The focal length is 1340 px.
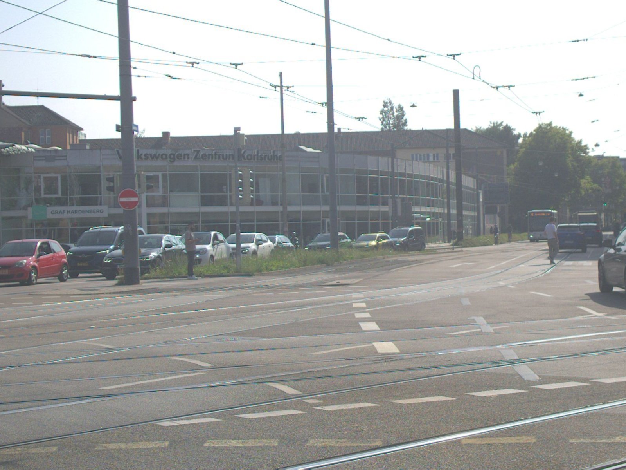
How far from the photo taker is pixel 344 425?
9828 mm

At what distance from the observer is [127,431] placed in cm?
1012

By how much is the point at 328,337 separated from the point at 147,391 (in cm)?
637

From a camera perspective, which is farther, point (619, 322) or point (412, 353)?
point (619, 322)

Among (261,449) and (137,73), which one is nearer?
(261,449)

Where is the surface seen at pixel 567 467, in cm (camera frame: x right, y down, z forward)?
(153, 139, 809)

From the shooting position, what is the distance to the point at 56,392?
1247 cm

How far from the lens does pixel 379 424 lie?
10.0 meters

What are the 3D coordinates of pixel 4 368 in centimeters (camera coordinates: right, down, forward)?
(-347, 149, 1507)

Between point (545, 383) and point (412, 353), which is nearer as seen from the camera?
point (545, 383)

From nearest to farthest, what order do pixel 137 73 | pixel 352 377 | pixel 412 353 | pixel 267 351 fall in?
1. pixel 352 377
2. pixel 412 353
3. pixel 267 351
4. pixel 137 73

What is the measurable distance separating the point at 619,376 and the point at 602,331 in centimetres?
570

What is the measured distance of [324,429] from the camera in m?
9.83

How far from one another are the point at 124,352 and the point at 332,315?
6.80m

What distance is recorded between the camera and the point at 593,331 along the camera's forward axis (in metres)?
18.7

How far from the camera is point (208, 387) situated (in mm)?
12778

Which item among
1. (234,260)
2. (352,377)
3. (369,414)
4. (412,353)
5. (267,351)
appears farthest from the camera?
(234,260)

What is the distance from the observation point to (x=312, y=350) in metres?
16.3

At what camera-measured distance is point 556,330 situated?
1867cm

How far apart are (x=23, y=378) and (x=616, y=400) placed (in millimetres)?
6263

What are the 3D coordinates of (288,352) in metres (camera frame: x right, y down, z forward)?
(-0.29, 1.40, 16.16)

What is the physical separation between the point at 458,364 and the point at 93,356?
468 cm

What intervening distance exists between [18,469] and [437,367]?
6.34 meters
